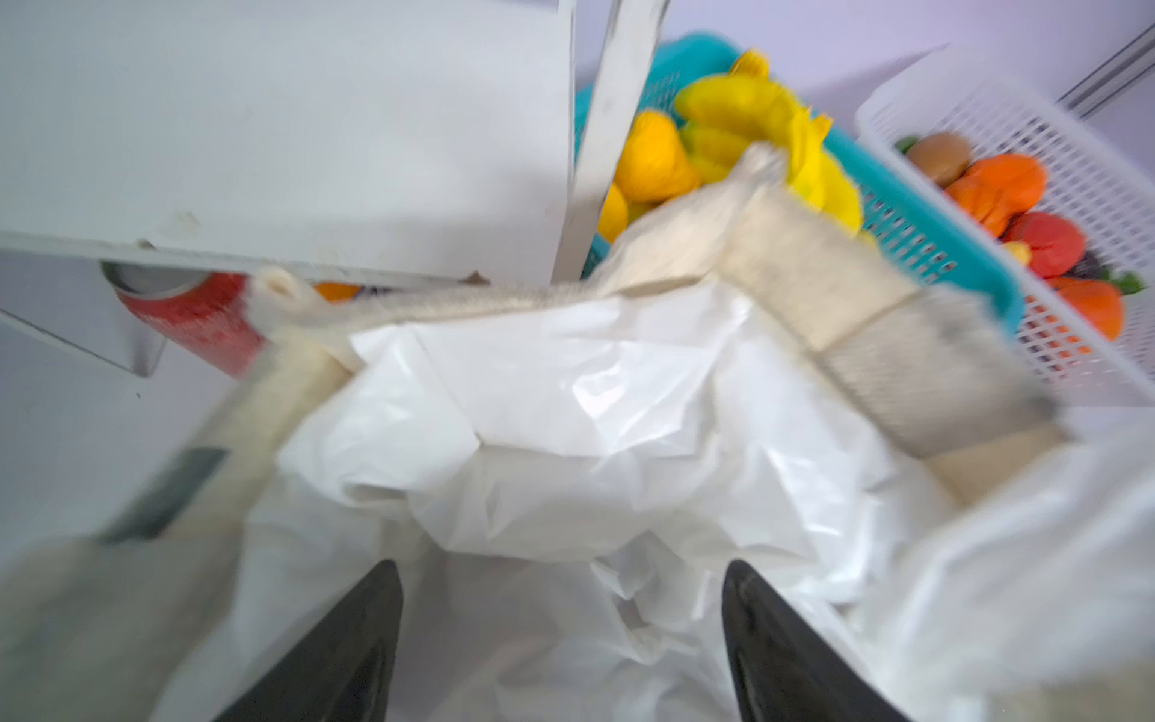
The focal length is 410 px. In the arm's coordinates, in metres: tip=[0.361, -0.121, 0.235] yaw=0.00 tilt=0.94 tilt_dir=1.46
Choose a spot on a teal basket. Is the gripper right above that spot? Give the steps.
Teal basket: pixel (928, 246)
Where the gripper would land: (539, 586)
Gap right in the picture ≈ 0.335 m
Gap up in the picture ≈ 0.236 m
Picture right, in the arm's axes = (cos(yaw), sin(yaw)) = (cos(0.00), sin(0.00)) = (1.000, 0.000)
Picture up, in the arm's axes = (-sin(yaw), cos(yaw)) = (0.000, 1.000)
Move = gap right × picture right + gap up × picture up = 0.335 × (1.000, 0.000) + 0.236 × (0.000, 1.000) = (0.335, 0.236) m
Goal = tip + move = (0.361, -0.121) + (0.335, 0.236) = (0.696, 0.115) m
Distance to move = √(0.335² + 0.236²) = 0.410 m
Lined up (within 0.02 m)? 0.410 ≥ 0.02, so no
